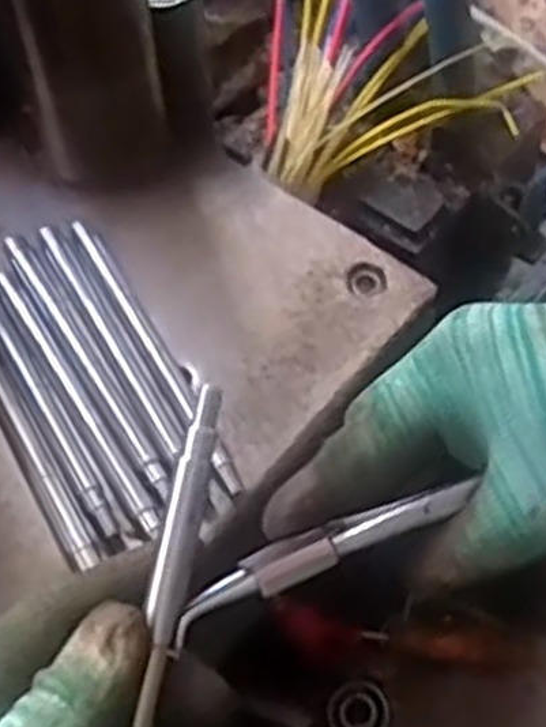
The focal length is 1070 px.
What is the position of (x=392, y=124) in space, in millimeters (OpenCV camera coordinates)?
(75, -149, 663)

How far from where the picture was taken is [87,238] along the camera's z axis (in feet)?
1.72

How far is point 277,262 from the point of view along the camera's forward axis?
1.718ft

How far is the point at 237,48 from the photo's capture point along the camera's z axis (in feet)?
2.43

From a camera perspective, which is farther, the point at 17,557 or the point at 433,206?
the point at 433,206

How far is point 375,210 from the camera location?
0.65 m

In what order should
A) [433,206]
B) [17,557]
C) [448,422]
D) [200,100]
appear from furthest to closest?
[433,206], [200,100], [17,557], [448,422]

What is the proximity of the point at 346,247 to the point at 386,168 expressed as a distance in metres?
0.16

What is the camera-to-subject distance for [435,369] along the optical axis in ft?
1.07

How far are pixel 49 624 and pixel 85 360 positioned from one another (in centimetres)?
18.2

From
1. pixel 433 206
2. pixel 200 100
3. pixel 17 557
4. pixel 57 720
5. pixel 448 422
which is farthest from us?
pixel 433 206

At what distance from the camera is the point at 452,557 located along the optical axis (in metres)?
0.34

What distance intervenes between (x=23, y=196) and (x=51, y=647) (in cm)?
29.5

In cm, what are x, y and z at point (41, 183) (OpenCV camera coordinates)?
(-11.8, -9.3, 56.3)

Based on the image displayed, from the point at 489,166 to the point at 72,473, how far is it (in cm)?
35.8

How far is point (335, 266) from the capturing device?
1.709ft

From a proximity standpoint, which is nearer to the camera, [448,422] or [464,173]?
[448,422]

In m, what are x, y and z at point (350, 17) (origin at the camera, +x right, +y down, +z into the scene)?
(0.047, -0.208, 0.638)

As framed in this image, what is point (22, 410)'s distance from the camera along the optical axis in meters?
0.47

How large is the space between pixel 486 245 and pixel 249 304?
9.52 inches

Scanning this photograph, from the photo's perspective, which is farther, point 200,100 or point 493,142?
point 493,142

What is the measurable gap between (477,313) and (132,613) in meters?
0.14

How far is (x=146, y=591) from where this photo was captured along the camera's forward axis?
0.32 meters
